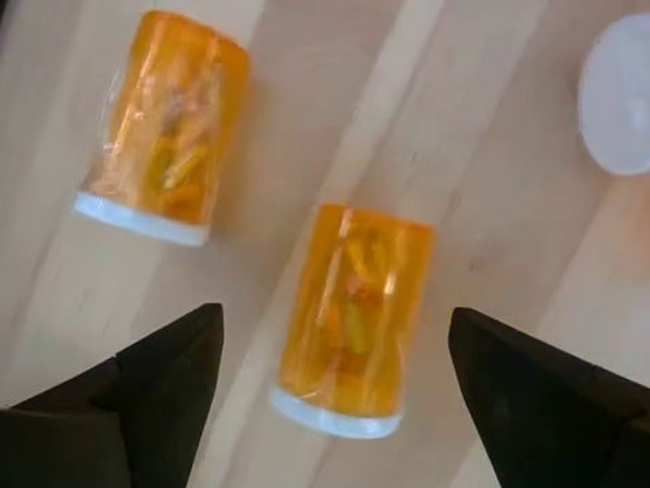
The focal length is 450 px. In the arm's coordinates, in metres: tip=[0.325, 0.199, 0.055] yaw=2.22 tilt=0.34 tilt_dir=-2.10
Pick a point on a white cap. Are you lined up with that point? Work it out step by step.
White cap: pixel (353, 427)
Spot straight below the gripper: (343, 308)
Offset right in the picture ≈ 0.004 m
Offset up in the picture ≈ -0.037 m
Picture right, in the arm's axes = (cos(yaw), sin(yaw)) = (cos(2.22), sin(2.22)) = (-0.605, 0.797)
Picture up, in the arm's axes = (-sin(yaw), cos(yaw)) = (-0.797, -0.605)
Move = offset right * picture right + offset up * picture up = 0.004 * (-0.605, 0.797) + (-0.037) * (-0.797, -0.605) = (0.027, 0.026) m
New position = tip + move = (0.325, 0.199) + (0.027, 0.026) = (0.352, 0.225) m
Distance to move = sqrt(0.027^2 + 0.026^2) = 0.037 m
Lined up (within 0.02 m)? 0.037 >= 0.02, so no
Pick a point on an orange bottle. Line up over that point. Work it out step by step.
Orange bottle: pixel (148, 189)
Spot straight below the gripper: (343, 308)
Offset right in the picture ≈ -0.059 m
Offset up in the picture ≈ 0.037 m
Picture right, in the arm's axes = (cos(yaw), sin(yaw)) = (cos(2.22), sin(2.22)) = (-0.605, 0.797)
Picture up, in the arm's axes = (-sin(yaw), cos(yaw)) = (-0.797, -0.605)
Move = offset right * picture right + offset up * picture up = -0.059 * (-0.605, 0.797) + 0.037 * (-0.797, -0.605) = (0.006, -0.069) m
New position = tip + move = (0.325, 0.199) + (0.006, -0.069) = (0.331, 0.130) m
Distance to move = sqrt(0.006^2 + (-0.069)^2) = 0.069 m
Lined up before moving (within 0.02 m)? 0.069 >= 0.02, so no
